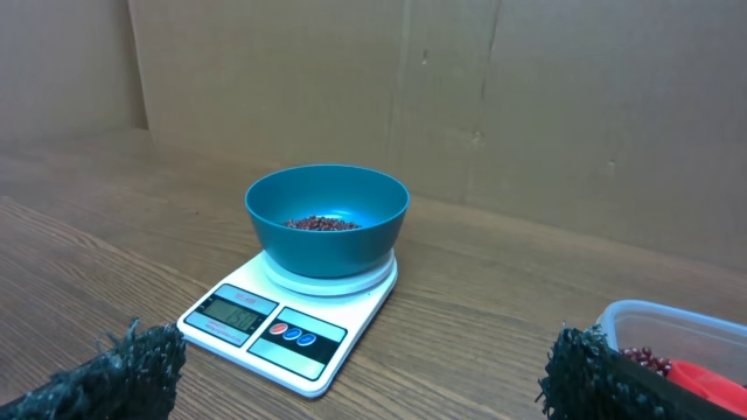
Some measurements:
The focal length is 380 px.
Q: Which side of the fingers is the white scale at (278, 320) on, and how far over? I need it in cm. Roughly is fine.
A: left by 8 centimetres
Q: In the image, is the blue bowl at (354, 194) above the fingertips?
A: yes
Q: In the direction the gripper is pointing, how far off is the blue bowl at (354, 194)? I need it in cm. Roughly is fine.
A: 36 centimetres
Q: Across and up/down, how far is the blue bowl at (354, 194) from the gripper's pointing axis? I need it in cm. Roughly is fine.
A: left by 2 centimetres and down by 11 centimetres
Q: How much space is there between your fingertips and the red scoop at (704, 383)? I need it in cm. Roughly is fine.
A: 30 centimetres
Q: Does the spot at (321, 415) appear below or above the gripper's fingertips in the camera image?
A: below
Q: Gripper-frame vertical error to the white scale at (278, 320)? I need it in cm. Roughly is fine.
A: down by 16 centimetres
